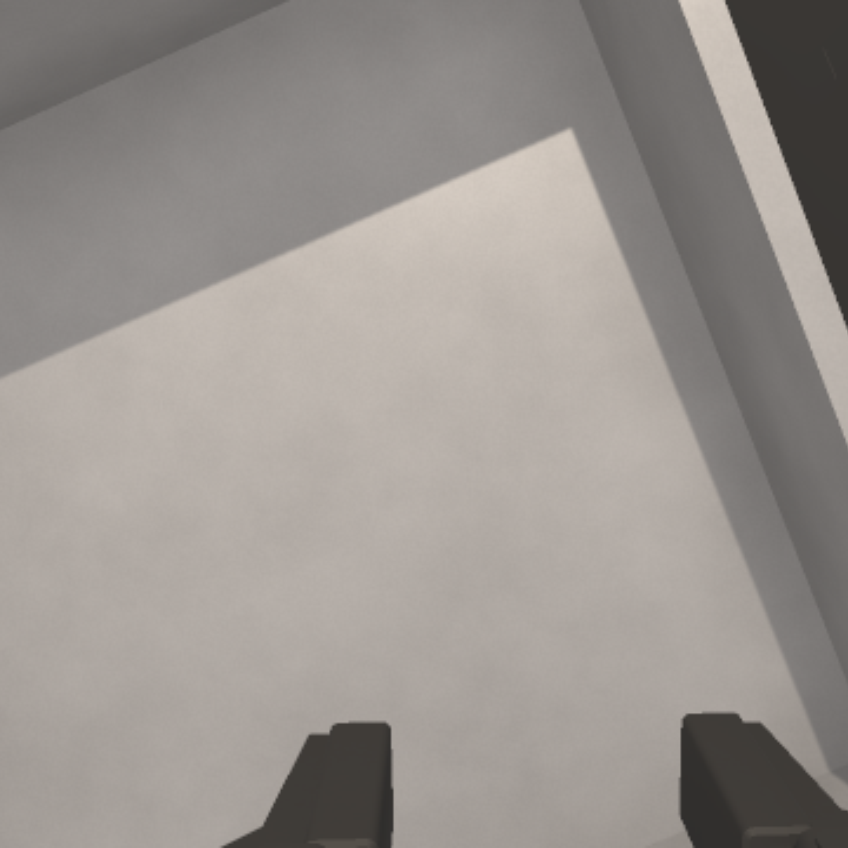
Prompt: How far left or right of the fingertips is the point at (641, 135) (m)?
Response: 0.039 to the right

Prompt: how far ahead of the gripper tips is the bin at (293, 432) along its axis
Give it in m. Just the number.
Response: 0.151

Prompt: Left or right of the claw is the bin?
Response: left

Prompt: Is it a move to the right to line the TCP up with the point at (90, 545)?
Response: no

